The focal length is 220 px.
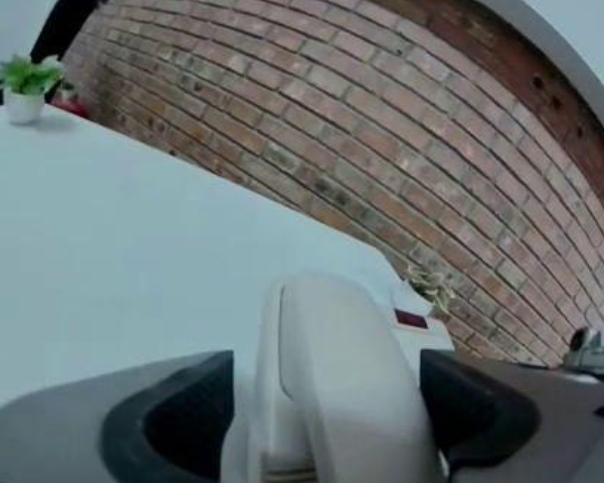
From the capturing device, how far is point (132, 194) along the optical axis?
216 millimetres

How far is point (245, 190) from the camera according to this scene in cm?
38.4

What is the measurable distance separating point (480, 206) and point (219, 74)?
80.6cm

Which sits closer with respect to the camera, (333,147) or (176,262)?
(176,262)

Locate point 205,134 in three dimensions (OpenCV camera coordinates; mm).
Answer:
(-296, -321, 623)

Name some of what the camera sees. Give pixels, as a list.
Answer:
- handset [336, 388]

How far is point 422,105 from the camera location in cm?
43.9

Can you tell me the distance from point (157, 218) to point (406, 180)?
1.674ft

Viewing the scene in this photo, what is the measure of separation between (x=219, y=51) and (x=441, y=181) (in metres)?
0.726

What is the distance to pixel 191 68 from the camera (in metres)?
0.577

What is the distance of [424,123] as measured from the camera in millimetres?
450

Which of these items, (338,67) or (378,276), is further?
(338,67)

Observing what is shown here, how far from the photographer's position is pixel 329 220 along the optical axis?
587mm

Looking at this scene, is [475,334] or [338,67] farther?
[475,334]

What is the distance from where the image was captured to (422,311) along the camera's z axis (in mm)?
272

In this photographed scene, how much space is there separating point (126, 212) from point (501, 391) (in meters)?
0.277

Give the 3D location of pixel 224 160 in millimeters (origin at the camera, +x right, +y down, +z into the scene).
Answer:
(-229, -235, 627)

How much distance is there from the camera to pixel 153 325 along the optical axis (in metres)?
0.126
